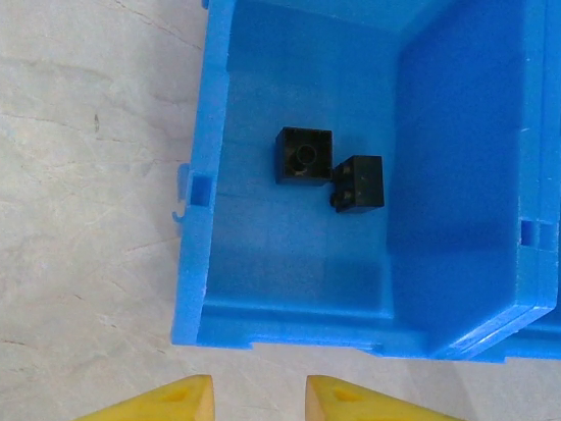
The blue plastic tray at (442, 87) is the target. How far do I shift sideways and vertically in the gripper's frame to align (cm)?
You'd move 11.0 cm right and 5.4 cm up.
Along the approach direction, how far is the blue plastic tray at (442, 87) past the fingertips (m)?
0.185 m in the pointing direction.
